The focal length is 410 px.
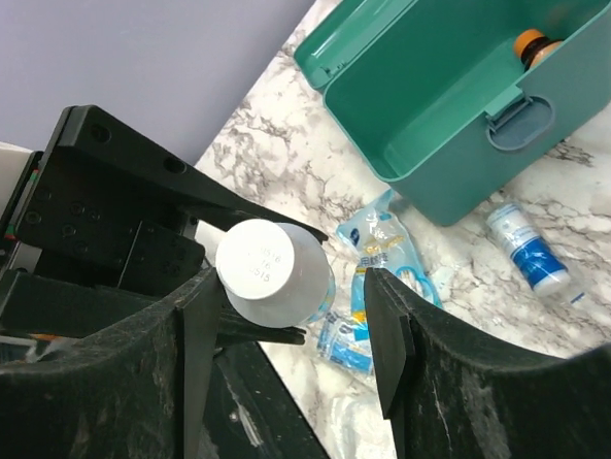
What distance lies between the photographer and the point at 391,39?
40.2 cm

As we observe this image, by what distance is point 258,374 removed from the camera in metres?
0.503

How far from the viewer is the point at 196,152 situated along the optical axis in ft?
2.597

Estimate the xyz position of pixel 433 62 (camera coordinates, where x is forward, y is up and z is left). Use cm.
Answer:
(44.0, 18.4, -14.1)

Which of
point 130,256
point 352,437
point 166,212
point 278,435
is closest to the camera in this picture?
point 130,256

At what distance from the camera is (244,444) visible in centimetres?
47.8

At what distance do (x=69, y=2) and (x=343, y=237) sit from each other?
1.668 ft

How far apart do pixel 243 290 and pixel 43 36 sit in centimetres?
63.2

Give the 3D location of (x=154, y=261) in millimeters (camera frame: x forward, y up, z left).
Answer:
(206, -16, 77)

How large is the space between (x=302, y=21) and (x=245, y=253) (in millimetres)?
684

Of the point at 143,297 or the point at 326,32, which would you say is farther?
the point at 326,32

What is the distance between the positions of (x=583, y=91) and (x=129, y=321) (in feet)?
1.250

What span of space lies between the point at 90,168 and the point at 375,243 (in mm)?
312

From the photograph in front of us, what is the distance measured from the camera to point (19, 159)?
166 mm

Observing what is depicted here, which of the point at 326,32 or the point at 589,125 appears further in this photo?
the point at 326,32

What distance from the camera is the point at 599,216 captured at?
339mm

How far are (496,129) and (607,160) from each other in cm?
12.8

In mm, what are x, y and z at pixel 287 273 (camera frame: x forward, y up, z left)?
(139, -15, 6)

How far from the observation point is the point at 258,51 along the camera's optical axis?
74.0cm

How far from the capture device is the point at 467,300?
38.1cm

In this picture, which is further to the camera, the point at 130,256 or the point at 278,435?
the point at 278,435

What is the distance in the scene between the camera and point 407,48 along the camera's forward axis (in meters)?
0.417

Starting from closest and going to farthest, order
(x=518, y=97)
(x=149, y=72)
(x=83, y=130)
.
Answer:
(x=83, y=130), (x=518, y=97), (x=149, y=72)
